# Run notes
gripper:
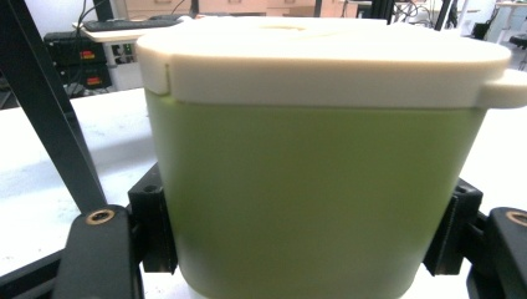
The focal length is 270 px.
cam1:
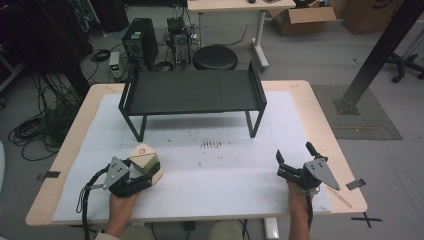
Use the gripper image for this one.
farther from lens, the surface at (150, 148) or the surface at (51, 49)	The surface at (51, 49)
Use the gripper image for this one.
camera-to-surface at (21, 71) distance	0.13 m
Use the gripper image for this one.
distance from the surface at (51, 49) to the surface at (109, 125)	2.52 m
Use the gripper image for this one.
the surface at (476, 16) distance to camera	4.18 m
